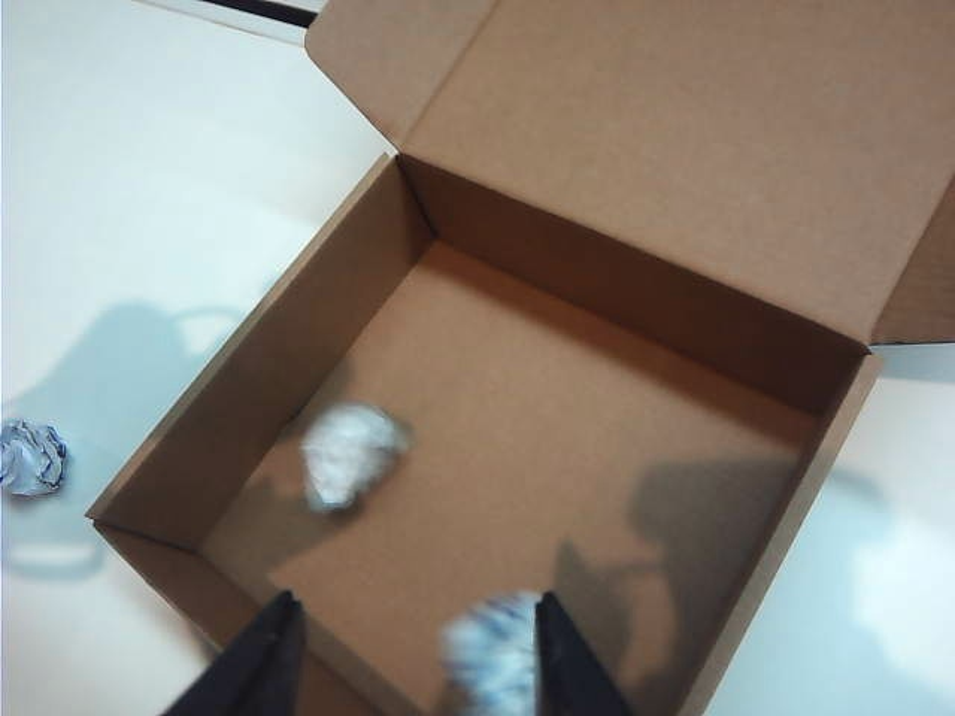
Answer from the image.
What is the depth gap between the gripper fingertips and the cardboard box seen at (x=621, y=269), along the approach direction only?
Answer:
That'd be 178 millimetres.
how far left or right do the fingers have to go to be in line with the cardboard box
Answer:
My estimate is 57 millimetres to the right.
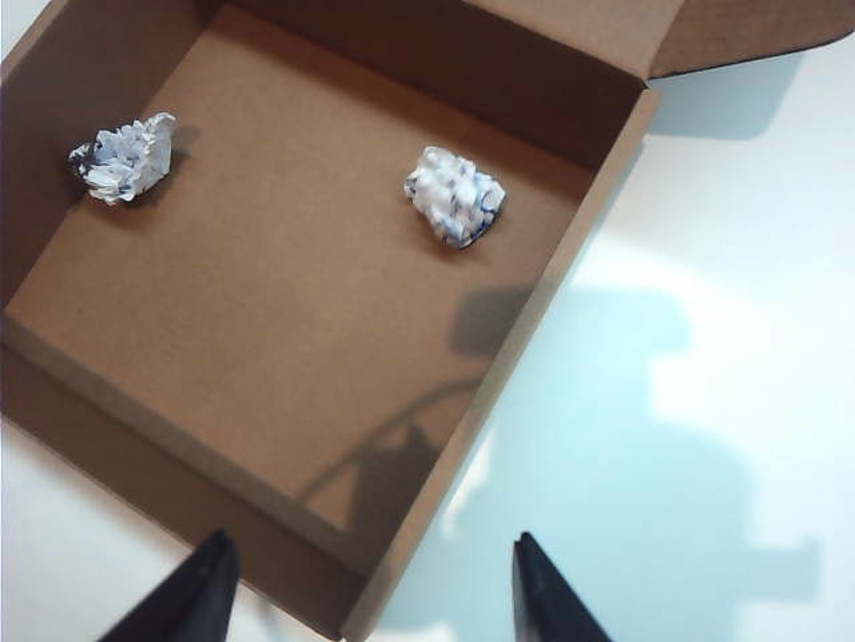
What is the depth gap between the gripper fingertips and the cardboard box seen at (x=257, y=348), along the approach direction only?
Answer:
That'd be 139 millimetres.
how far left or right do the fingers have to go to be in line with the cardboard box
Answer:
My estimate is 66 millimetres to the left.
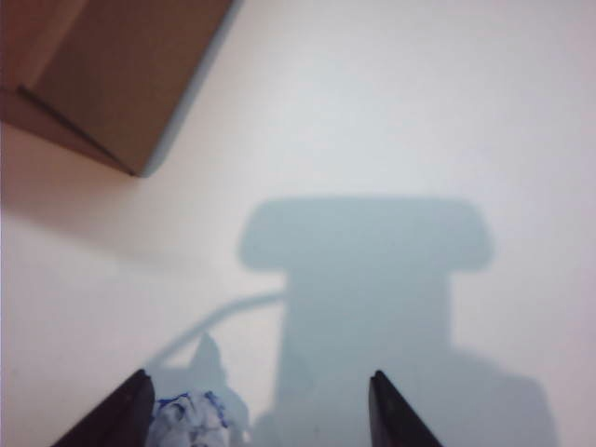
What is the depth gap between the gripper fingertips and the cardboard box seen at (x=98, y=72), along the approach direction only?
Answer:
That'd be 49 millimetres.
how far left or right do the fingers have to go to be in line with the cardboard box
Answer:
My estimate is 44 millimetres to the left.
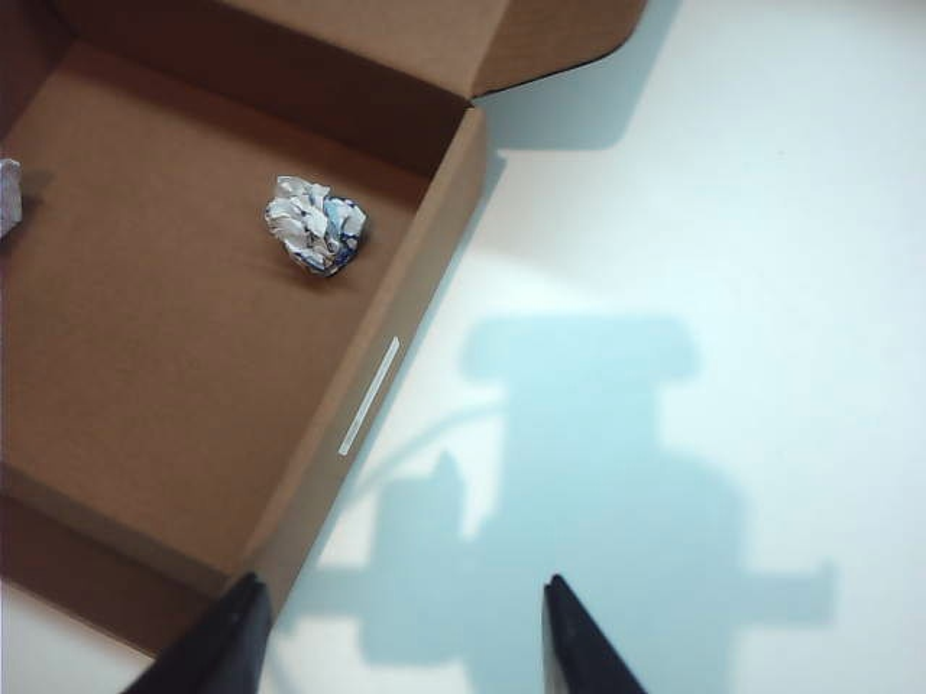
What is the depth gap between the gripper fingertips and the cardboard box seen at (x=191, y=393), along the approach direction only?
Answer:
That'd be 143 millimetres.
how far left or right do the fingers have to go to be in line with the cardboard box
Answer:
My estimate is 102 millimetres to the left.
